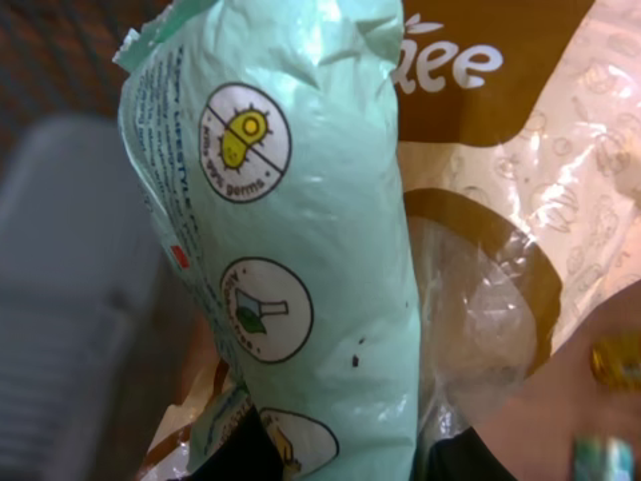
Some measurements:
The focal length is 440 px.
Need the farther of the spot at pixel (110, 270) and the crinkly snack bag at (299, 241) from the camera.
spot at pixel (110, 270)
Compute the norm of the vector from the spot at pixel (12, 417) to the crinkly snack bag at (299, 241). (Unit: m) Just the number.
0.462
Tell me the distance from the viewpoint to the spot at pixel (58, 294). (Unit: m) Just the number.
0.438
